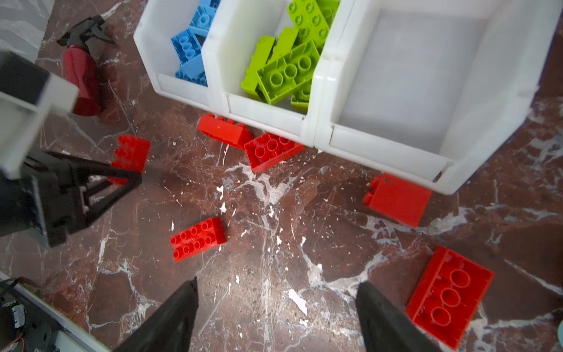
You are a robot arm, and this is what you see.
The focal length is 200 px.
Which side edge of the image, left or right, would the blue bricks @ x=190, y=51 reach if pushed sideways along the longest route out? -> right
Which side of the blue bricks @ x=190, y=51 needs a block so the green bricks @ x=286, y=70 can't slide sideways into it, right or left, from the camera's view? -> right
Which side of the loose red bricks @ x=198, y=239, left or right from the camera's view, can a gripper come in from sideways with no risk of bumping the green bricks @ x=286, y=70? -> left
Picture a shutter sliding up over the image from the bottom. Which gets covered first: the blue bricks @ x=190, y=51 or the loose red bricks @ x=198, y=239? -> the loose red bricks
